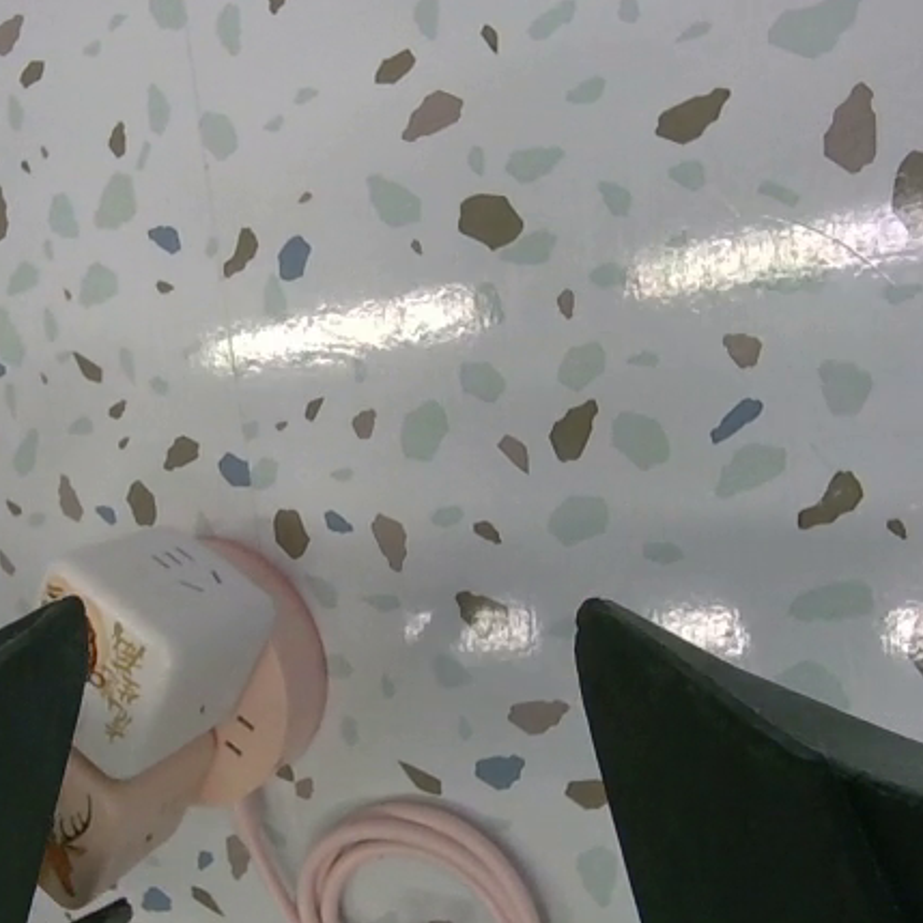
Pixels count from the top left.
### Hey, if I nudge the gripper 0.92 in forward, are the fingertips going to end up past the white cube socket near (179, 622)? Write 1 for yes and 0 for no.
0

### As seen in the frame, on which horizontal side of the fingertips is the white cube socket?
left

